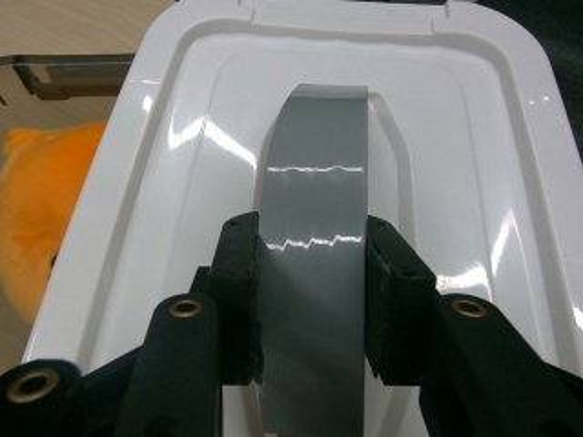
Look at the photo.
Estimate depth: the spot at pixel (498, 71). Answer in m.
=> Depth: 0.176 m.
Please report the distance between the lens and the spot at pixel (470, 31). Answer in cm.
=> The camera is 17.9 cm from the spot at pixel (470, 31).
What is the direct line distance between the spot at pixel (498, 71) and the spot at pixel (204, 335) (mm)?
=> That's roughly 175 mm.
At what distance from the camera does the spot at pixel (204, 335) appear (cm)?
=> It's 6.0 cm away.
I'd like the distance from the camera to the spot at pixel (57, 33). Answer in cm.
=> I'd say 43.1 cm.
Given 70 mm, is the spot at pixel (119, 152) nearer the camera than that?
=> No
